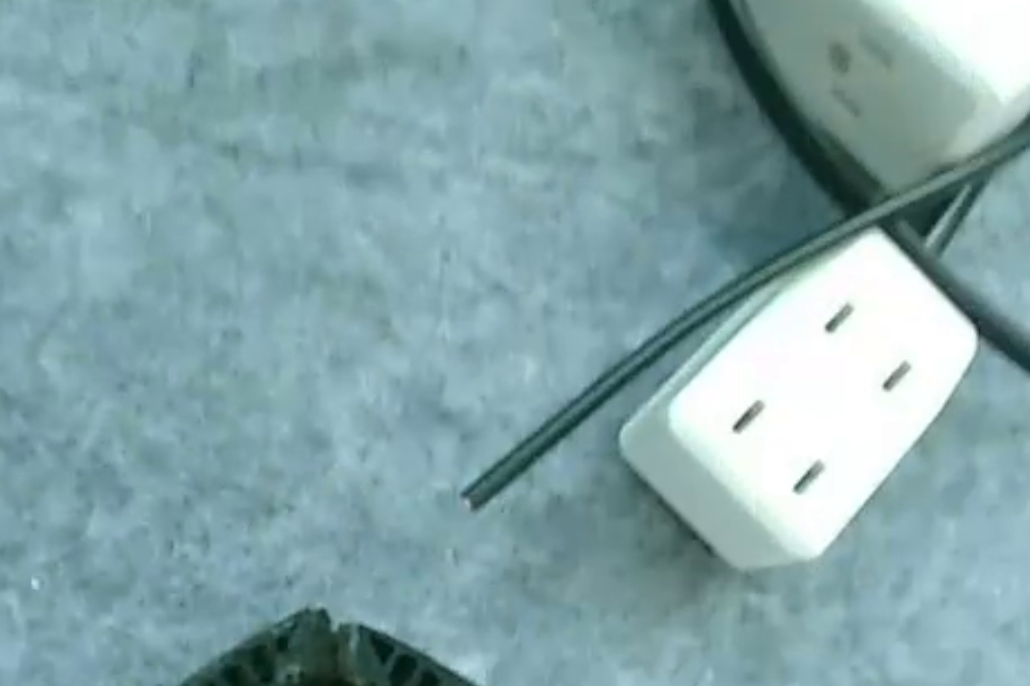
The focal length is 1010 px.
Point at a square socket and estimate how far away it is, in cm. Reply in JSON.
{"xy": [801, 401], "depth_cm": 14.5}
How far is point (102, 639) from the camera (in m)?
0.151
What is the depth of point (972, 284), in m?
0.176
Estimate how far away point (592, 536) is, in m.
0.161
